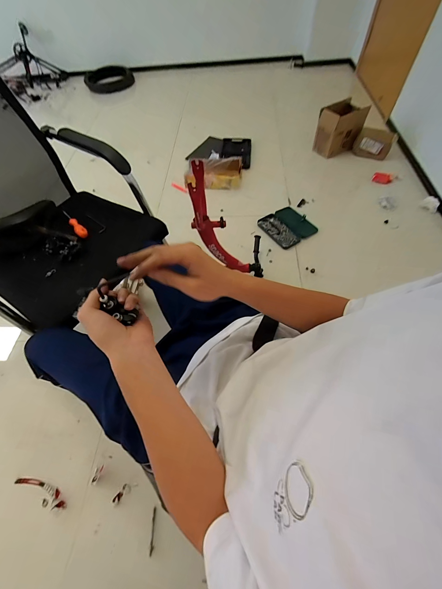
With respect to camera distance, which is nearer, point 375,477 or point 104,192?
point 375,477

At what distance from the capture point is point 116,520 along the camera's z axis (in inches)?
30.40

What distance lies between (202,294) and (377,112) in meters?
1.996

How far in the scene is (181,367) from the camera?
18.32 inches

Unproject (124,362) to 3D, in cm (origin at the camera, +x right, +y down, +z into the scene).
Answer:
(-11.6, 8.2, 30.4)

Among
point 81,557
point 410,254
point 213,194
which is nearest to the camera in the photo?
point 81,557

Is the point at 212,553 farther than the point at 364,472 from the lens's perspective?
Yes

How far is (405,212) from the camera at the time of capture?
1372 mm

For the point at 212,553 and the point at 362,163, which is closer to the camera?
the point at 212,553

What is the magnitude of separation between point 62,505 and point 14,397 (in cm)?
44.7

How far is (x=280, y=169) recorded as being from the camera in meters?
1.894

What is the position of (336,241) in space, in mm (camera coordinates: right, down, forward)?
(586, -273, 1320)

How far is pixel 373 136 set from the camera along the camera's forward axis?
160.8cm

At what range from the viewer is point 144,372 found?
30.9 centimetres

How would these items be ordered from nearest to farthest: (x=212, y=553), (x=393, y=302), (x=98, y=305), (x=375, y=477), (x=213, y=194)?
1. (x=375, y=477)
2. (x=212, y=553)
3. (x=393, y=302)
4. (x=98, y=305)
5. (x=213, y=194)

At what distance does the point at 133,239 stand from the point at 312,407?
745mm

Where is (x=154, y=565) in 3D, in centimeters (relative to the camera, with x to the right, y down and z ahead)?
(-18.7, 76.4, 70.8)

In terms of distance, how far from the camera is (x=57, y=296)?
0.725m

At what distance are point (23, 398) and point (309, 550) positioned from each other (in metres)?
1.196

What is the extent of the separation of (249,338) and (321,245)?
1028 millimetres

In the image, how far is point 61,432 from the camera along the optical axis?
936 mm

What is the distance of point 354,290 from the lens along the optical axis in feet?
3.866

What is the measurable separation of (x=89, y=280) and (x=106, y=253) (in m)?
0.102
